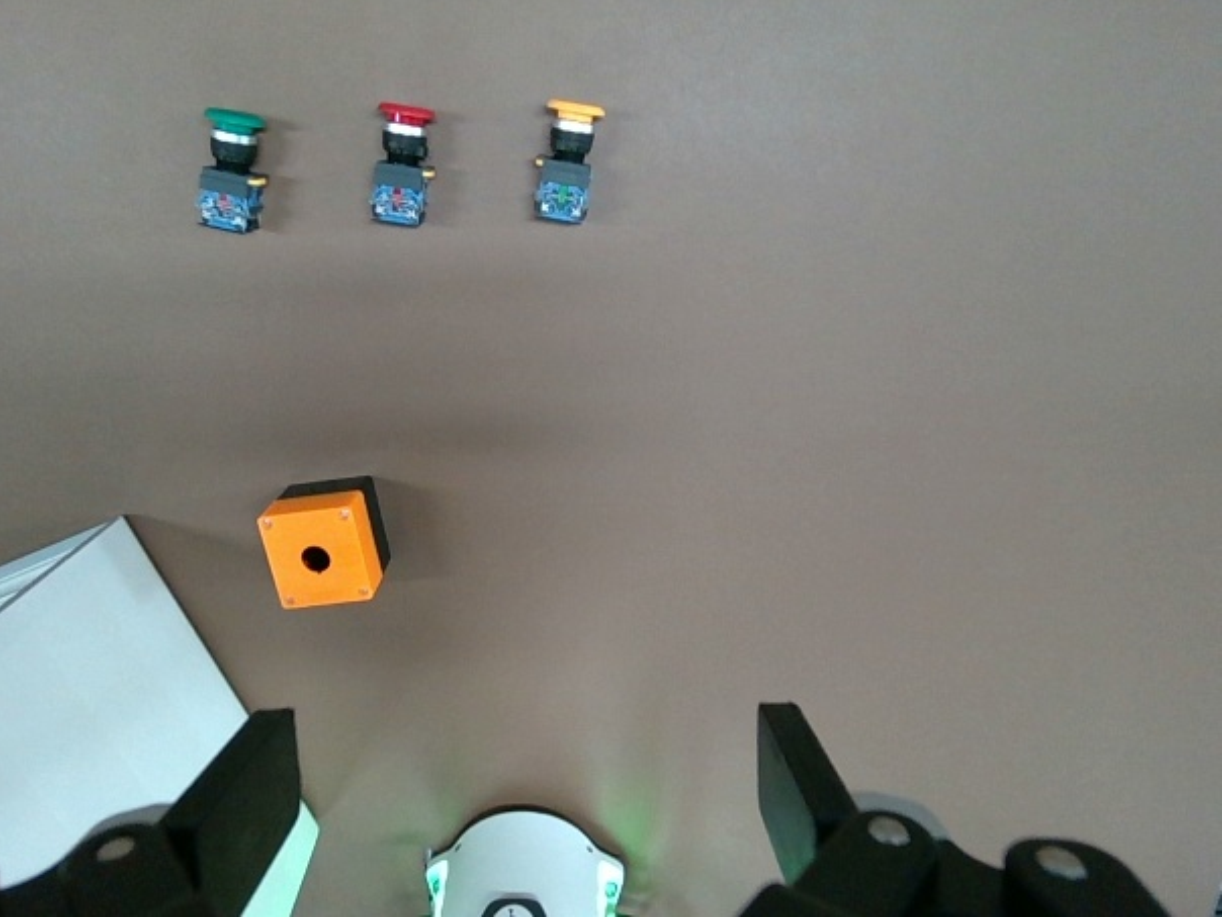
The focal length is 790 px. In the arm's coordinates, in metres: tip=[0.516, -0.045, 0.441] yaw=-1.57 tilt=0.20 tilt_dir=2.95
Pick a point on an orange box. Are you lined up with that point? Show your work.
Orange box: at (320, 531)
Spot straight below the gripper: (581, 333)
Error right in the picture ≈ -0.191 m
Error up in the picture ≈ -0.133 m
Picture right, in the arm's axes = (cos(yaw), sin(yaw)) = (cos(-1.57), sin(-1.57)) = (0.001, -1.000)
Picture up, in the arm's axes = (-sin(yaw), cos(yaw)) = (1.000, 0.001)
Move = error right × picture right + error up × picture up = -0.191 × (0.001, -1.000) + (-0.133) × (1.000, 0.001) = (-0.133, 0.191) m
Goal = tip + move = (0.516, -0.045) + (-0.133, 0.191) = (0.383, 0.146) m
Distance to move = √((-0.133)² + 0.191²) = 0.233 m
Lined up (within 0.02 m)? 0.233 ≥ 0.02, so no
